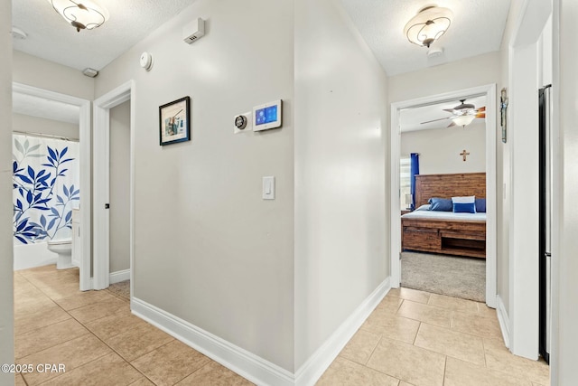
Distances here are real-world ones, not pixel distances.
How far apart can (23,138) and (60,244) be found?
5.42ft

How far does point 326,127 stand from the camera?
5.72ft

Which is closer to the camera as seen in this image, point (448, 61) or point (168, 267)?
point (168, 267)

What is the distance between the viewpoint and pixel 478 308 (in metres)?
2.51

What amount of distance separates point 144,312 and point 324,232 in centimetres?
173

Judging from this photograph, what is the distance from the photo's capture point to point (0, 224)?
0.51m

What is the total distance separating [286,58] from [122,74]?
6.68ft

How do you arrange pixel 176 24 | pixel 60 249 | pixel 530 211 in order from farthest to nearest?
pixel 60 249 > pixel 176 24 > pixel 530 211

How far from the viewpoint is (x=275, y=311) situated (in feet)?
4.83

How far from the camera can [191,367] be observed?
1.65 meters

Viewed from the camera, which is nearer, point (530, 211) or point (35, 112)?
point (530, 211)

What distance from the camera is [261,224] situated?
153 centimetres

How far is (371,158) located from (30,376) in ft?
9.49

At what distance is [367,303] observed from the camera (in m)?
2.37

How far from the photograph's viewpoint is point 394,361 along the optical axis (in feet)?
5.66

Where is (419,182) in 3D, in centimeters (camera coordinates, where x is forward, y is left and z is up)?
(652, -317, 26)

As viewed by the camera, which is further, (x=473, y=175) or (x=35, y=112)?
(x=473, y=175)

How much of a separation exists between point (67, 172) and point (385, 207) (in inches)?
192

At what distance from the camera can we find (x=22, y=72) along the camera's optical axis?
101 inches

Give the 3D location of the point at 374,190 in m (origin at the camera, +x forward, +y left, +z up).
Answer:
(2.64, -0.84, 0.03)

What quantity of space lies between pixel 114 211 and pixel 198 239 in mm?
1911

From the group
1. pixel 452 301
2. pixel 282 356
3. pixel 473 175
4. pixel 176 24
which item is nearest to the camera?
pixel 282 356

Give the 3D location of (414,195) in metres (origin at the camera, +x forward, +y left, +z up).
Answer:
(6.60, -3.08, -0.07)
